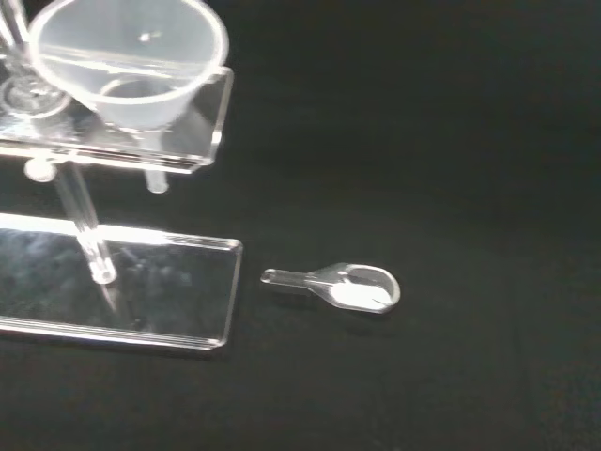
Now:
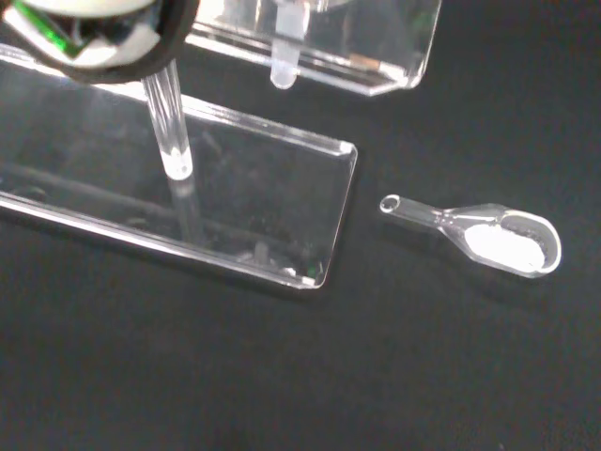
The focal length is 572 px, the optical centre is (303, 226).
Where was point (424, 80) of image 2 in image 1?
[288, 190]
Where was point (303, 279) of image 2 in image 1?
[209, 340]
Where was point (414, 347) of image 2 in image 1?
[300, 377]
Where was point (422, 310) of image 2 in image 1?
[303, 350]
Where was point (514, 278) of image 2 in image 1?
[370, 316]
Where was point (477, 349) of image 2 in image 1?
[349, 372]
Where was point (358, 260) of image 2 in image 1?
[250, 321]
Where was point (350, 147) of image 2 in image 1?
[237, 242]
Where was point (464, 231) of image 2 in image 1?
[326, 287]
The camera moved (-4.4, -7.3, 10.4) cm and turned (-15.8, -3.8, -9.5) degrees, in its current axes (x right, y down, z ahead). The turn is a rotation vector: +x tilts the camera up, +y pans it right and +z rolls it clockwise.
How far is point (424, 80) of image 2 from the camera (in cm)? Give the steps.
In image 1: (288, 190)
Lens distortion: small
Without the rotation = (288, 190) rotated by (15.8, 3.8, 9.5) degrees = (346, 26)
Parallax in x = 346 - 424 = -78 px
Pixels from centre = 346 - 303 = 43 px
Depth = (focal length * move right - pixels from centre * move ahead) / parallax = (572 * (-4.4) - 43 * 10.4) / (-78) = (-2516.8 - 447.2) / (-78) = -2964 / (-78) = 38.0 cm
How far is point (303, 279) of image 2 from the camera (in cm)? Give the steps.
In image 1: (209, 340)
Lens distortion: small
Without the rotation = (209, 340) rotated by (15.8, 3.8, 9.5) degrees = (244, 167)
Parallax in y = 167 - 279 = -112 px
Pixels from centre = 167 - 226 = -59 px
Depth = (focal length * move down - pixels from centre * move ahead) / parallax = (572 * (-7.3) - (-59) * 10.4) / (-112) = (-4175.6 - (-613.6)) / (-112) = -3562 / (-112) = 31.8 cm
